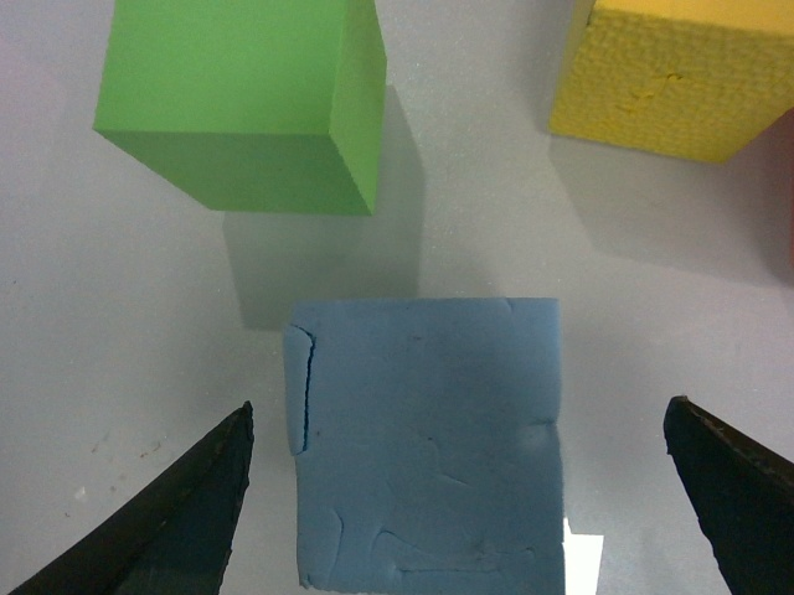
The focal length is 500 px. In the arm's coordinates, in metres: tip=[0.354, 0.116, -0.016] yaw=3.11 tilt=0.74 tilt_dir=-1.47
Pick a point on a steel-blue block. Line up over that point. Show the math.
Steel-blue block: pixel (428, 439)
Spot straight below the gripper: (437, 413)
Gap right in the image ≈ -0.002 m
Gap up in the image ≈ -0.006 m
Image right, in the arm's axes = (cos(yaw), sin(yaw)) = (cos(3.11), sin(3.11)) = (-1.000, 0.032)
Image up, in the arm's axes = (-sin(yaw), cos(yaw)) = (-0.032, -1.000)
Move = gap right × image right + gap up × image up = -0.002 × (-1.000, 0.032) + (-0.006) × (-0.032, -1.000) = (0.002, 0.006) m
New position = tip + move = (0.354, 0.116) + (0.002, 0.006) = (0.356, 0.122) m
Length of the move = √(0.002² + 0.006²) = 0.006 m
Lined up to begin with (within 0.02 m)? 0.006 < 0.02, so yes
